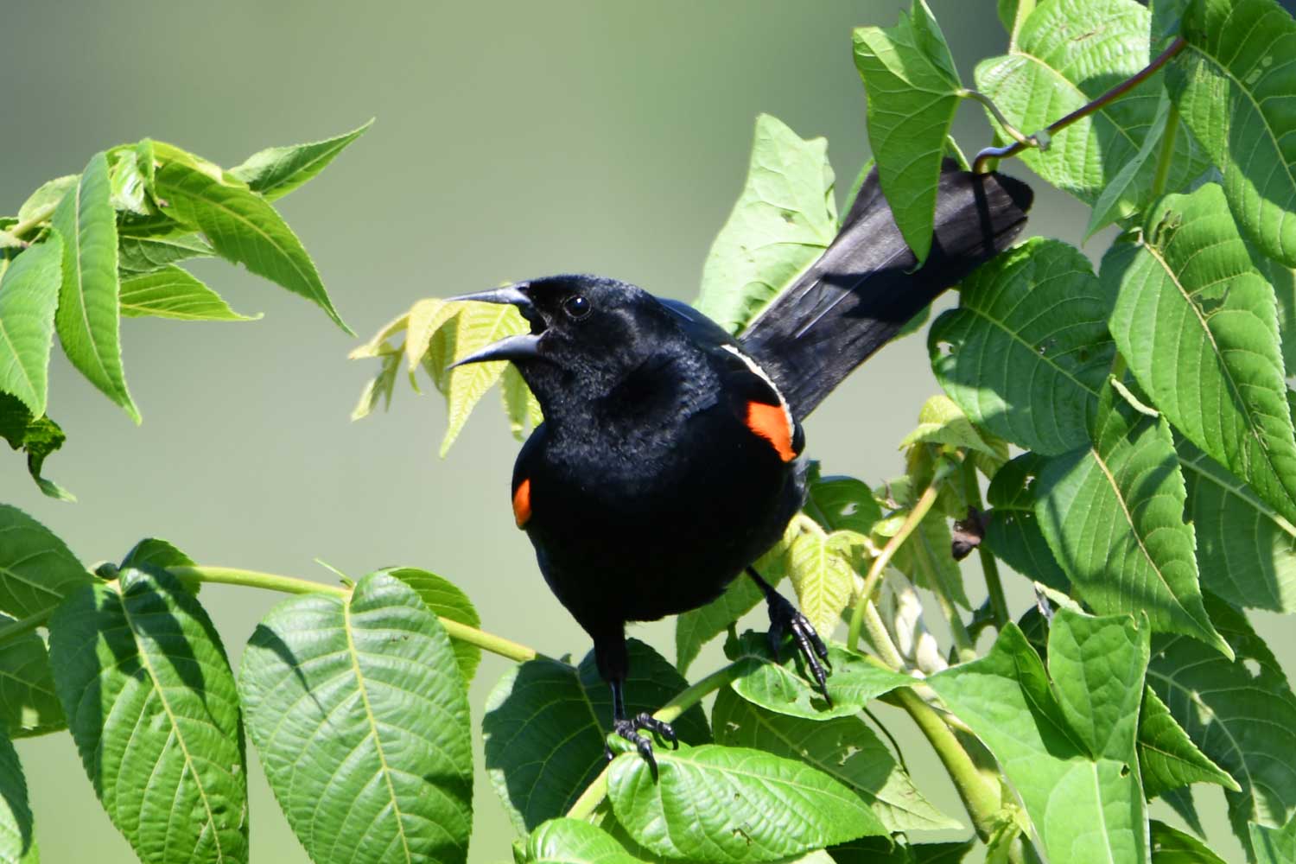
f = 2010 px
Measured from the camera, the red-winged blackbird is 519 millimetres away.
